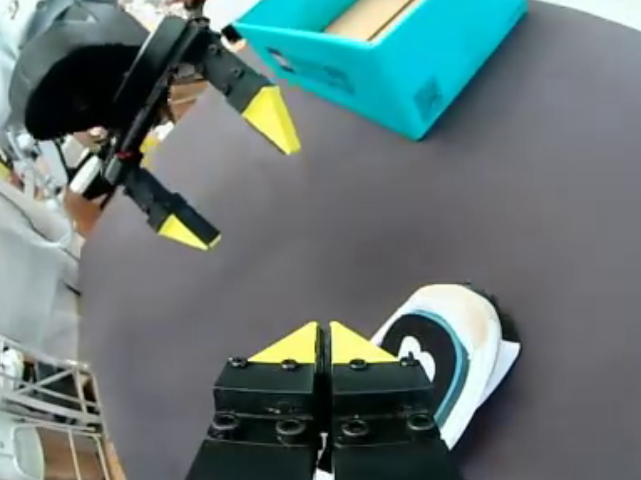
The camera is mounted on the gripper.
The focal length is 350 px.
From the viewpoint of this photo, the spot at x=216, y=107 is 690 millimetres away.
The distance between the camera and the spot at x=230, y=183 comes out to 540 millimetres.
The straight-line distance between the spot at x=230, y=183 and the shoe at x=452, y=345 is 440 millimetres.
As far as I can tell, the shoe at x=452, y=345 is 189 millimetres from the camera.
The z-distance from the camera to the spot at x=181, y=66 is 182 millimetres.
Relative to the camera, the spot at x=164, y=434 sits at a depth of 394 millimetres.
